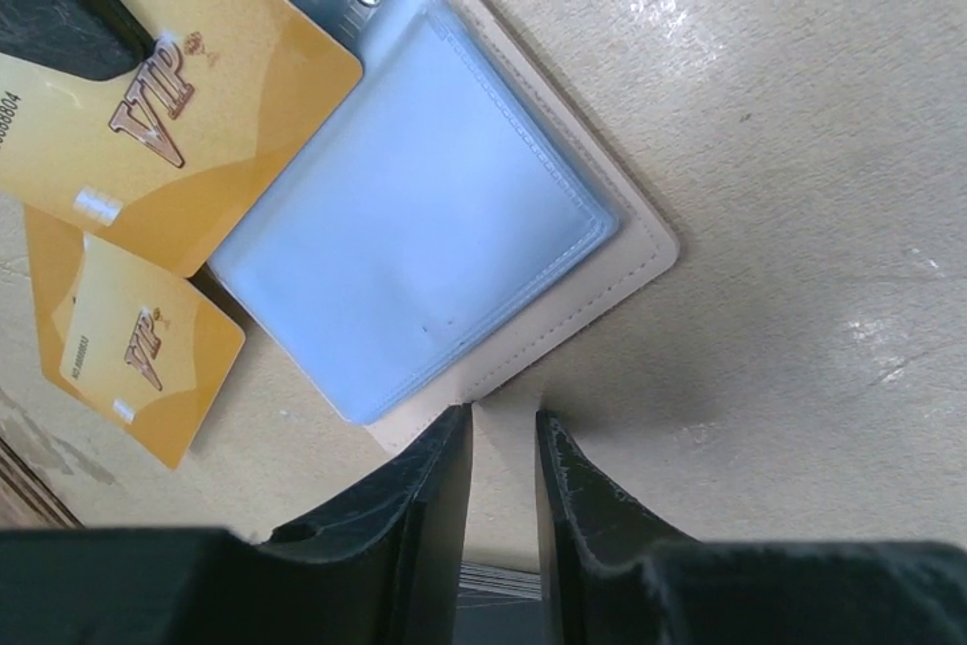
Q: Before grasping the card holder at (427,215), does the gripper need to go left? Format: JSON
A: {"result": true}
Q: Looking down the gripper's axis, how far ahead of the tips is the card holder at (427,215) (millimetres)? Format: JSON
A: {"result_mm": 22}
